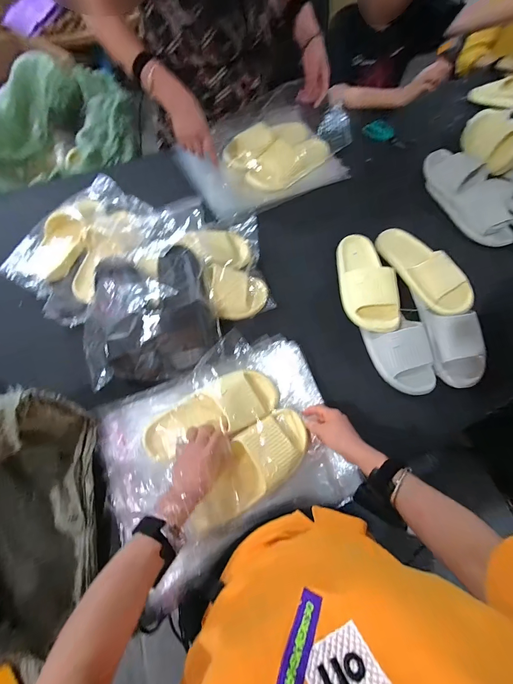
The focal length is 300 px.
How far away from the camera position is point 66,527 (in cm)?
48.3

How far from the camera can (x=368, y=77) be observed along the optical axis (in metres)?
1.212

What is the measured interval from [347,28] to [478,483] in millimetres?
1708

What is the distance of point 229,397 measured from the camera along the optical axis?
1.721 feet

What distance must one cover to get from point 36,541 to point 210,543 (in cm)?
28.1

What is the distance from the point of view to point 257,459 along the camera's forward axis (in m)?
0.492

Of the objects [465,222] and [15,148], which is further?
[15,148]

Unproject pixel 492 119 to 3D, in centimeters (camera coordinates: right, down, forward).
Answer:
(69.6, -65.6, 88.7)

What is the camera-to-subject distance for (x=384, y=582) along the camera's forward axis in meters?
0.239

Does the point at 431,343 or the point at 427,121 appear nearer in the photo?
the point at 431,343

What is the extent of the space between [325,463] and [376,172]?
2.935 ft

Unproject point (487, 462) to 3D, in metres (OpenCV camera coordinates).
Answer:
(0.643, 0.336, 0.837)

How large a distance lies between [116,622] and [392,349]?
1.924 ft

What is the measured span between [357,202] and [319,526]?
0.981m

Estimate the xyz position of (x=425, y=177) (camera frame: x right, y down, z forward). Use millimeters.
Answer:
(488, -476, 867)

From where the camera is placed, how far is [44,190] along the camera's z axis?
34.29 inches

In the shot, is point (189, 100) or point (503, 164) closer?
point (189, 100)

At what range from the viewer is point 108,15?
663 millimetres

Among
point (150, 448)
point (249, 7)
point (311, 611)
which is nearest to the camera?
point (311, 611)

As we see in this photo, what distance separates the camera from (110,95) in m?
1.089

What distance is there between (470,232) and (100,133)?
1.141 m

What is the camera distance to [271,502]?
1.669 feet

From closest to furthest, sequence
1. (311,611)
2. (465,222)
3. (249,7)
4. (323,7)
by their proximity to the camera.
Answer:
(311,611), (249,7), (465,222), (323,7)
